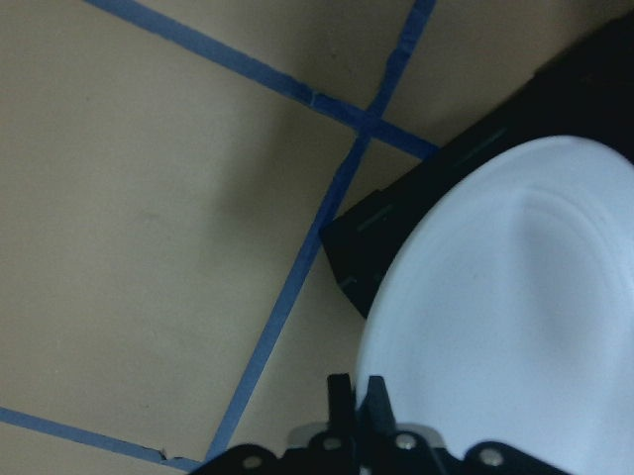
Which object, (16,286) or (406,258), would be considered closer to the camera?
(406,258)

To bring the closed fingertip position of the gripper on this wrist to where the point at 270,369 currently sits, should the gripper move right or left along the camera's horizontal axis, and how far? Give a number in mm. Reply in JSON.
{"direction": "left", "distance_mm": 42}

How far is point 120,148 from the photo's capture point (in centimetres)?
22.8

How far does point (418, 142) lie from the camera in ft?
0.798

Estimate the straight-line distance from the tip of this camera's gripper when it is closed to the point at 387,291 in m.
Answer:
0.043

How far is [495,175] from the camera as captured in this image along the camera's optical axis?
0.191 m

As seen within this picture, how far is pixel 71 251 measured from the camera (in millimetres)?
241

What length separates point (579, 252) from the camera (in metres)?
0.225

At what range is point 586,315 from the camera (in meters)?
0.233

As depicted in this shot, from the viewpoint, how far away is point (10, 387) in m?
0.260

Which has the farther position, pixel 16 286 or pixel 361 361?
pixel 16 286

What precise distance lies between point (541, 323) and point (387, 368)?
0.090 m

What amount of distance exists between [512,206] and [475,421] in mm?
100

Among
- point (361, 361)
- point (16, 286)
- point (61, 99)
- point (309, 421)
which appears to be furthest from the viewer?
point (309, 421)

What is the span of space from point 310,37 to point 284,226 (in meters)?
0.096

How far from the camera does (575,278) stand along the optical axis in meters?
0.228

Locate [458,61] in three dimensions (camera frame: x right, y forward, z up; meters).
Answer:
(0.070, 0.234, 0.090)

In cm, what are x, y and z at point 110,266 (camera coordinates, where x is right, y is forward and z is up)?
(-11.2, 24.5, -1.5)

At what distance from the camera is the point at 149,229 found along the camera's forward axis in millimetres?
242

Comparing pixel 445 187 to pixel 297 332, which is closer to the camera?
pixel 445 187

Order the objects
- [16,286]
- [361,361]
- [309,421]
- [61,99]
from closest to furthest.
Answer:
[361,361], [61,99], [16,286], [309,421]

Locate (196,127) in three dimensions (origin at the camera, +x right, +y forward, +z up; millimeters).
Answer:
(-61, 229, 56)

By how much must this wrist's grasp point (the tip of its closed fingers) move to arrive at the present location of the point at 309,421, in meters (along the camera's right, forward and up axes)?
(-0.019, 0.130, -0.057)

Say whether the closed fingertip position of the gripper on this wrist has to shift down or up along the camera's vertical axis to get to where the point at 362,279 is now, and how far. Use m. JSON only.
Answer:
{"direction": "up", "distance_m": 0.037}

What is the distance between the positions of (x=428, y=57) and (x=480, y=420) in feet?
0.583

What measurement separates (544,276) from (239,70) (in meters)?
0.178

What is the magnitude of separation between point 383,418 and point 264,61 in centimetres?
17.3
